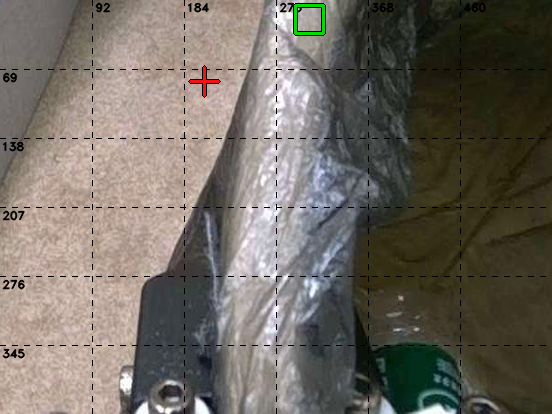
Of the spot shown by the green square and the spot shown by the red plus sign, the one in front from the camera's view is the spot shown by the green square.
